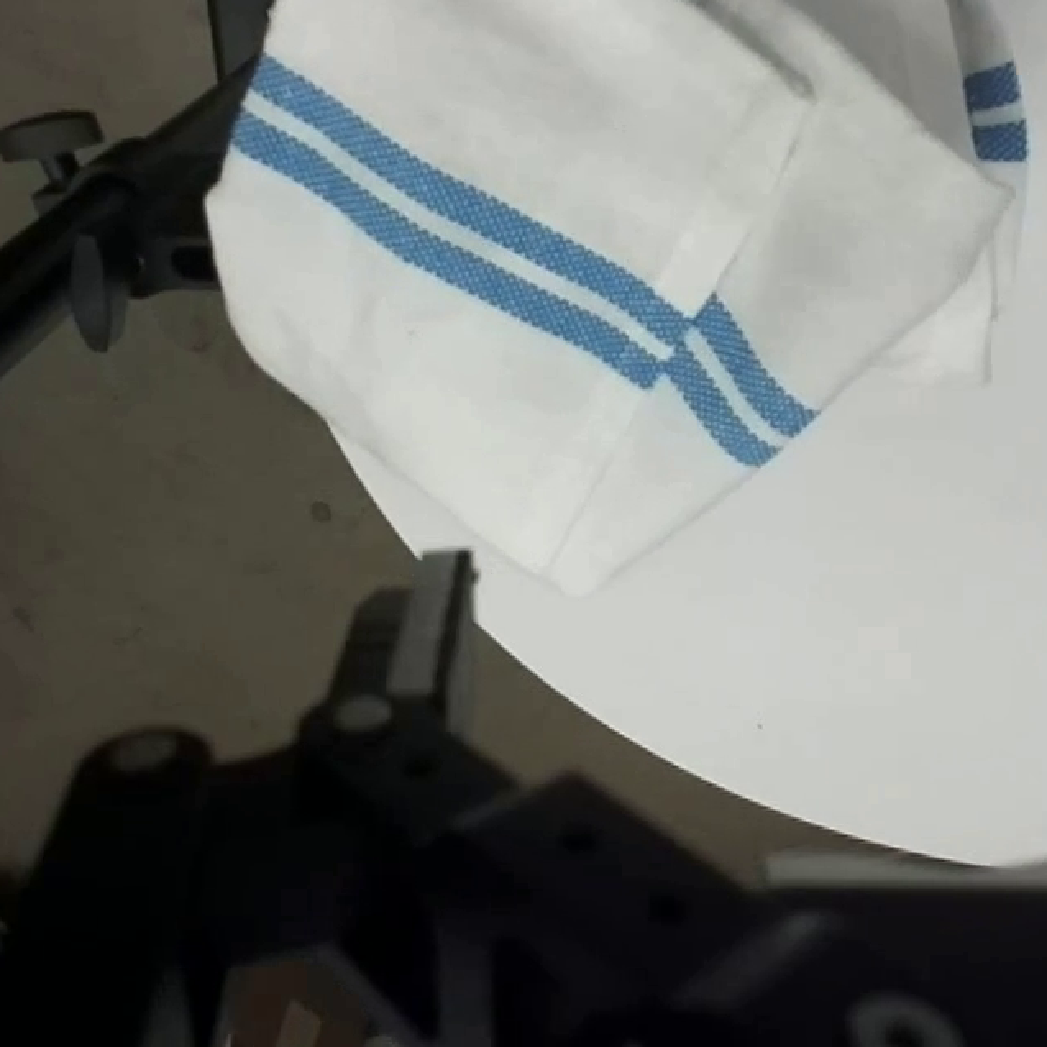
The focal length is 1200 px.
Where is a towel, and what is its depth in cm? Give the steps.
Location: (588, 212)
Opposite edges: (275, 3), (819, 408)
Apparent size = sqrt((819 - 275)^2 + (408 - 3)^2) = 678 px
Real size: about 15.7 cm
Depth = focal length * real size / apparent size = 1200 * 15.7 / 678 = 27.8 cm
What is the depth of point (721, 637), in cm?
70.5
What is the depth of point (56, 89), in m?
1.325
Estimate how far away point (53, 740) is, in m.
2.003
